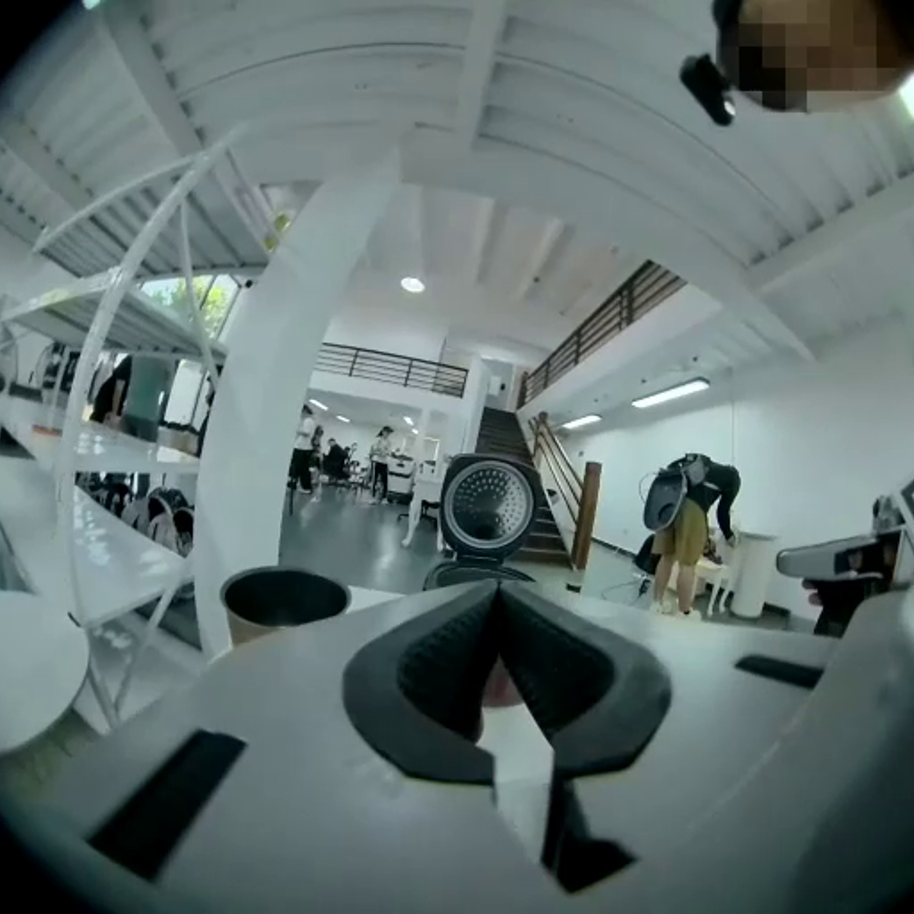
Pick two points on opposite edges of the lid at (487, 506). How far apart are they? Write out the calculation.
True size ~ 24.5 cm
Endpoints: (442, 502), (534, 512)
Size in the image = sqrt((534 - 442)**2 + (512 - 502)**2) = 93 px
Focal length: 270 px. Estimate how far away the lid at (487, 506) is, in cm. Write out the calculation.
Distance = focal length * true size / size in the image = 270 * 24.5 / 93 = 71.1 cm
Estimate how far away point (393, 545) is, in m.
2.740
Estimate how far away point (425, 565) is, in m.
2.408
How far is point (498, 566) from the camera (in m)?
0.659
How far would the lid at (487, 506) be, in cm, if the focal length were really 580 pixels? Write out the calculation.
Distance = focal length * true size / size in the image = 580 * 24.5 / 93 = 152.8 cm
